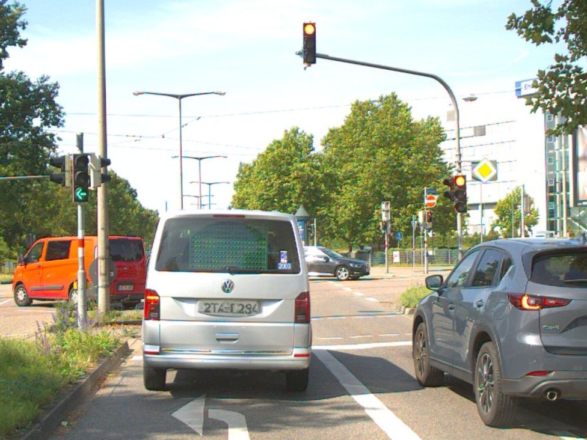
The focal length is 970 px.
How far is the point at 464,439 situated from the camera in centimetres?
811

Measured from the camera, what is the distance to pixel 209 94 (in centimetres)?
5634

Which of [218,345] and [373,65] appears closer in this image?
[218,345]

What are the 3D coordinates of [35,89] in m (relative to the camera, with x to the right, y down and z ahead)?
(-18.90, -9.13, 70.57)

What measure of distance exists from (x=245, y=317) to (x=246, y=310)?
0.09 meters

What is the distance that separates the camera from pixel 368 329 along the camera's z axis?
19437 mm

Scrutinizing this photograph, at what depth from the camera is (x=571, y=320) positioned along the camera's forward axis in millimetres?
8158

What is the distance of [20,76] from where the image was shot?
225ft

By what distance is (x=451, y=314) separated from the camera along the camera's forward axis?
10.6 meters

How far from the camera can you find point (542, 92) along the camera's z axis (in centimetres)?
1635

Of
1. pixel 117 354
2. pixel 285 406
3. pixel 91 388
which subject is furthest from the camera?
pixel 117 354

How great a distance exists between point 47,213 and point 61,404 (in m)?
71.9

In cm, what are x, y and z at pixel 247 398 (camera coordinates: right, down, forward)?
(-48, 178, 1006)

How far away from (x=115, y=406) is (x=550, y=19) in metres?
10.3

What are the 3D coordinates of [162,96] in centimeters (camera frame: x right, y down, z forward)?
(-755, -680, 5587)

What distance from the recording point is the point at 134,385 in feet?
36.0

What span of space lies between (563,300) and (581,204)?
79.7ft

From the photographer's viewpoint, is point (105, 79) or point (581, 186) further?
point (581, 186)

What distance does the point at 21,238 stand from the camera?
256 feet

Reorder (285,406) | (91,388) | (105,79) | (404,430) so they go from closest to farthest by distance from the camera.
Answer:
(404,430) → (285,406) → (91,388) → (105,79)

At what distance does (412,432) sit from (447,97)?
1473 centimetres

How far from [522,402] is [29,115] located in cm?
6635
